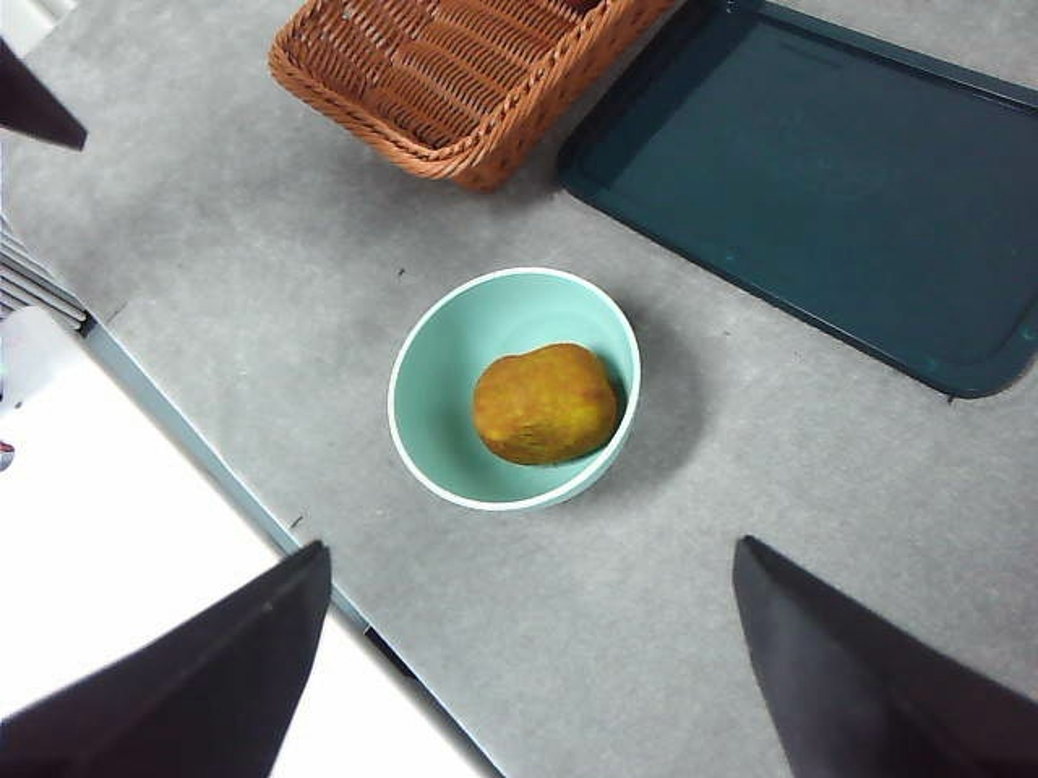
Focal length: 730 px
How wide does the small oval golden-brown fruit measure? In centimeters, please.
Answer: 6.8 cm
